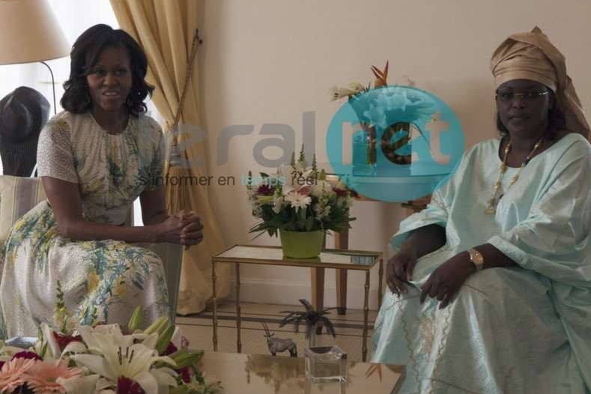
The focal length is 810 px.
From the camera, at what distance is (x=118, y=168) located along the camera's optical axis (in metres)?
2.99

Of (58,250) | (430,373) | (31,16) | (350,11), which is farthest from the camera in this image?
(350,11)

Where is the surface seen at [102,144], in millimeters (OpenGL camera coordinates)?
(-698, 189, -2956)

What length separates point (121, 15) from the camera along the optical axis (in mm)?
4496

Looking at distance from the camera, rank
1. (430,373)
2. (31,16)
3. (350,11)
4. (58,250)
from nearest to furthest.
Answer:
(430,373) < (58,250) < (31,16) < (350,11)

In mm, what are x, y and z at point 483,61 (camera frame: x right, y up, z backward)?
(966, 695, -4170)

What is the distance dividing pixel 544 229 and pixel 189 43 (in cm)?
262

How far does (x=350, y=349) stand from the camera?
151 inches

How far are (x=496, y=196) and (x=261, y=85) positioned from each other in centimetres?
205

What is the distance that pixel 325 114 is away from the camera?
4.46 m

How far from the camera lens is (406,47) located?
4.28 m

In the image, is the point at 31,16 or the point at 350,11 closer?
the point at 31,16

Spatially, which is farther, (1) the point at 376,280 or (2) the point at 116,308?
(1) the point at 376,280

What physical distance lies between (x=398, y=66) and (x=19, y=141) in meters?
1.95

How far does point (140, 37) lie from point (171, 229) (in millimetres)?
1972

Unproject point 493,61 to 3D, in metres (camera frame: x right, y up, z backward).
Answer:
(0.69, 0.47, -2.82)

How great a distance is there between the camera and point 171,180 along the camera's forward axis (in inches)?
179

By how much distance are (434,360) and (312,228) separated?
0.89 meters

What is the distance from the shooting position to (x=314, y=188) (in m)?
3.14

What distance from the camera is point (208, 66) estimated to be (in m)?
4.63

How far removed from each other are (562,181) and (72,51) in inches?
69.6

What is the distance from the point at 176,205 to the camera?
4537 millimetres

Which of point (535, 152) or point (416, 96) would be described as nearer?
point (535, 152)
